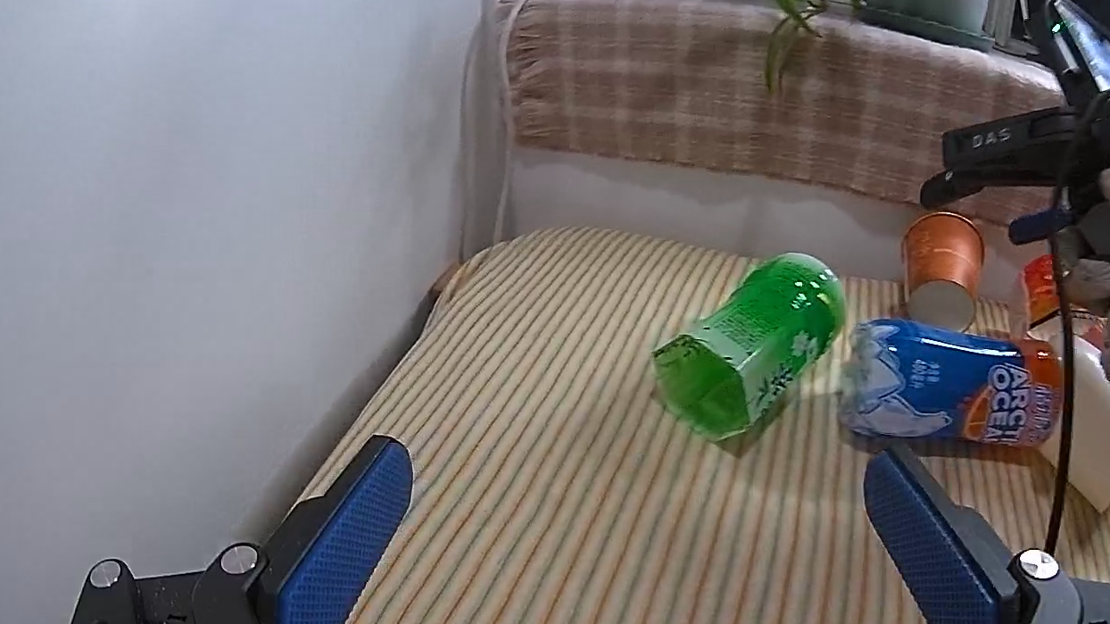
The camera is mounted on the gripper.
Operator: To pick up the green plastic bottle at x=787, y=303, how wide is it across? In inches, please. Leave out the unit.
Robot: 2.1
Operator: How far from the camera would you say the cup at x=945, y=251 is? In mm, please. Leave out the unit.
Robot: 352
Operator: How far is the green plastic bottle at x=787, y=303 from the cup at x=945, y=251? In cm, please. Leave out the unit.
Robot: 16.3
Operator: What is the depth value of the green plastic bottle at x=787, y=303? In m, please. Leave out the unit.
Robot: 0.287
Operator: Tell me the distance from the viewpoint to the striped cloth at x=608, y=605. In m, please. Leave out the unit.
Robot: 0.198
